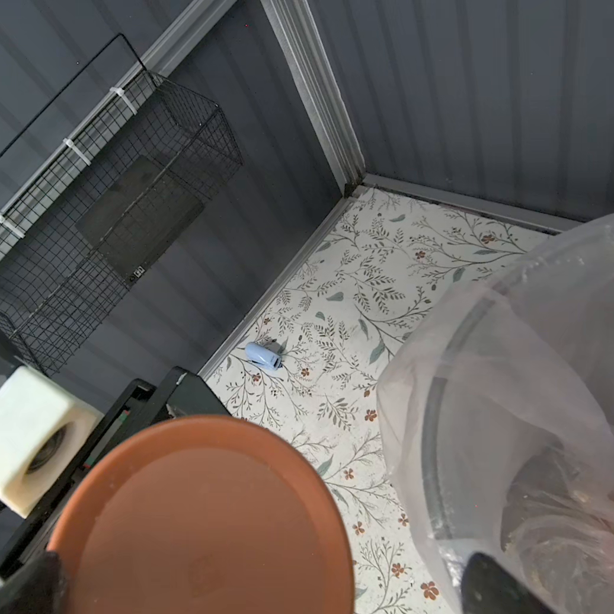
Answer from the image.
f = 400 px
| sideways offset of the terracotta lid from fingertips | Left 2 cm |
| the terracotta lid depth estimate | 10 cm |
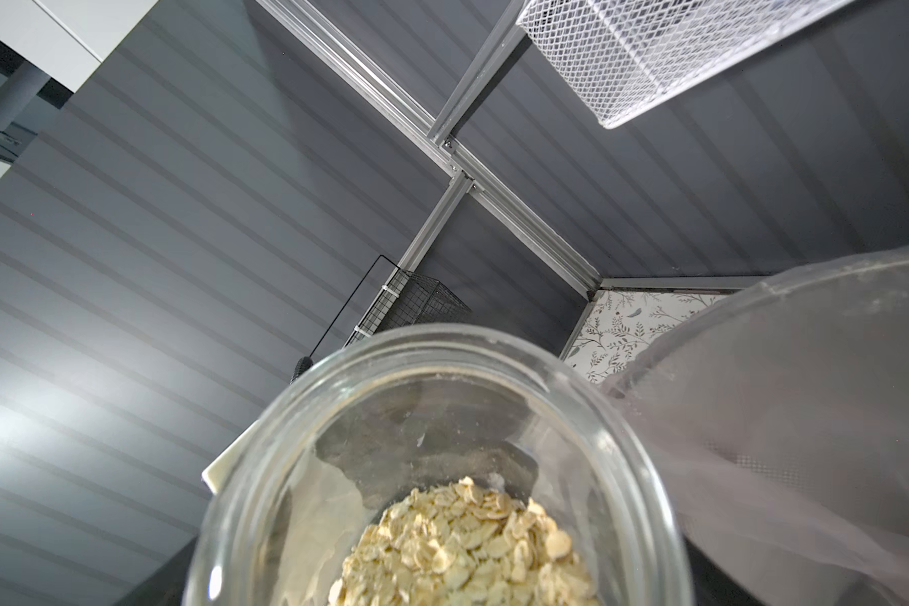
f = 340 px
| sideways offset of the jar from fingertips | Left 3 cm |
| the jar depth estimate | 7 cm |
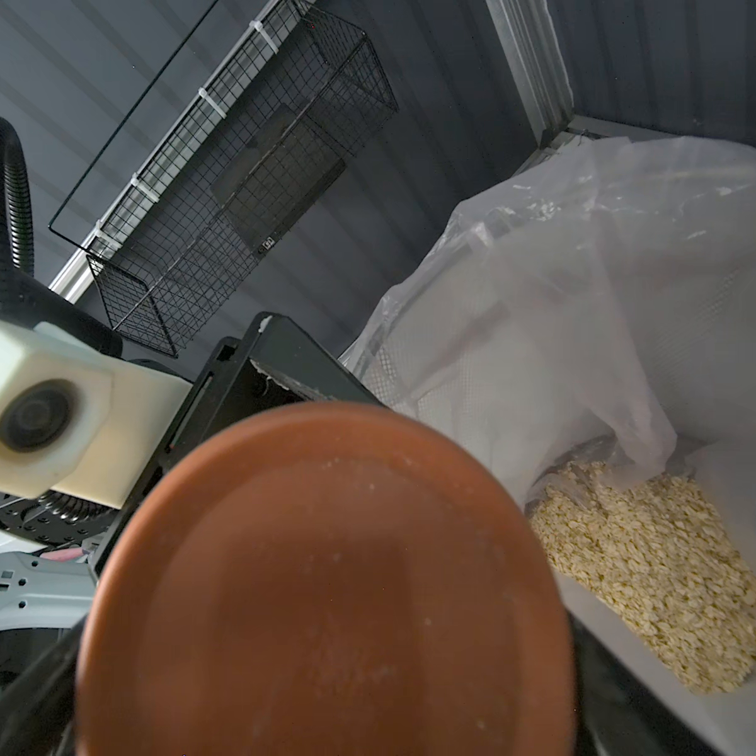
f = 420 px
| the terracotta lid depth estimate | 7 cm |
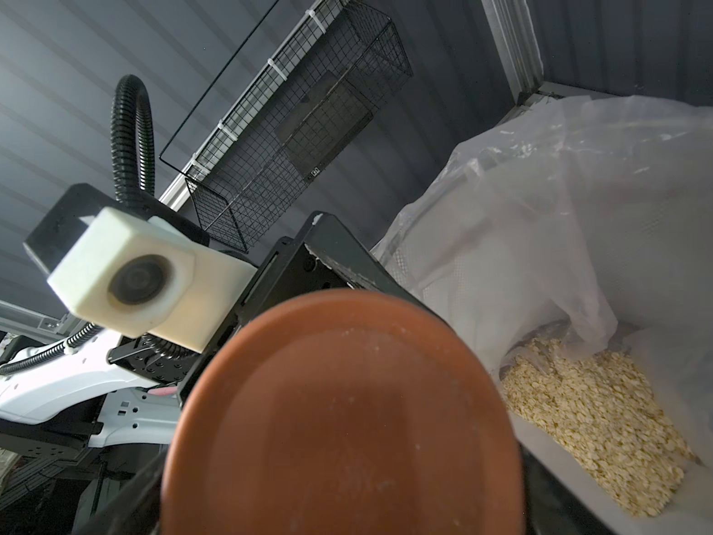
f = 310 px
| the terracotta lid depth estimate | 7 cm |
